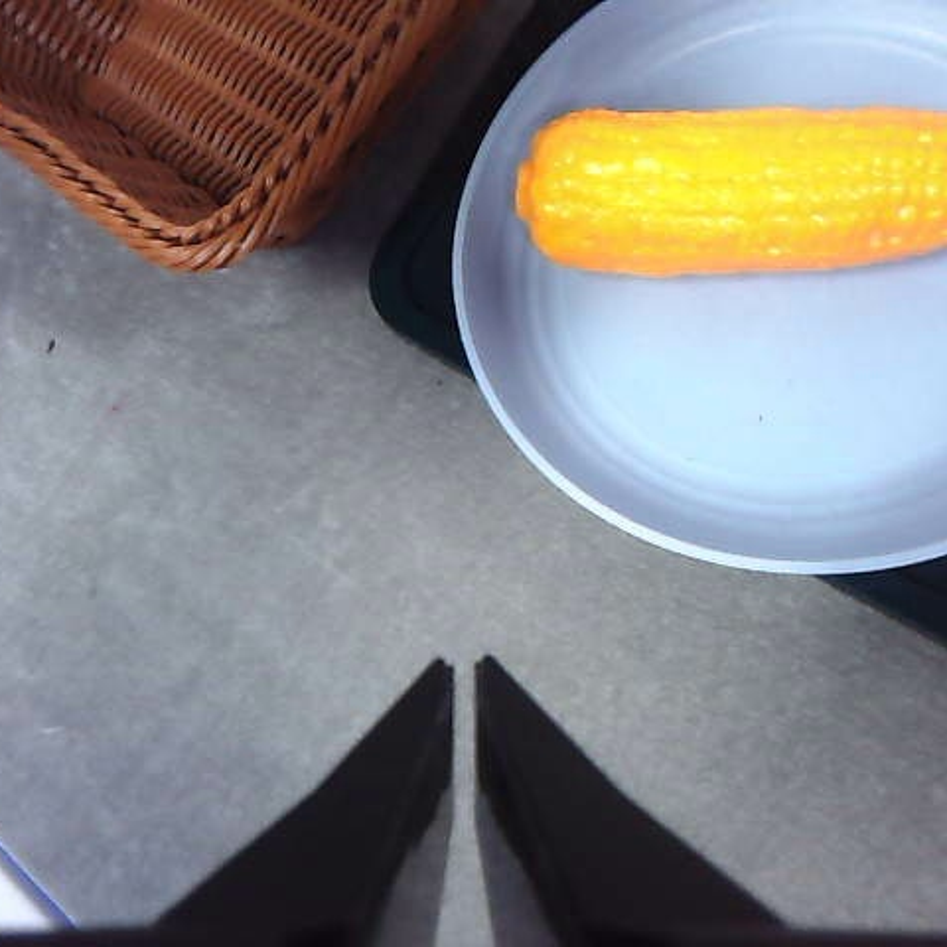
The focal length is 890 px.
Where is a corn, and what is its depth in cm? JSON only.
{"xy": [778, 188], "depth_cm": 24.9}
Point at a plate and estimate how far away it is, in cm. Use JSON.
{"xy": [760, 464], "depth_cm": 26.7}
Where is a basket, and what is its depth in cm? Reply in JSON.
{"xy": [190, 119], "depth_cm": 35.5}
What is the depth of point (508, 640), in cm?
28.0
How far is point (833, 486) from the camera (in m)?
0.259
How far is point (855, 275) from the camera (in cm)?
27.2
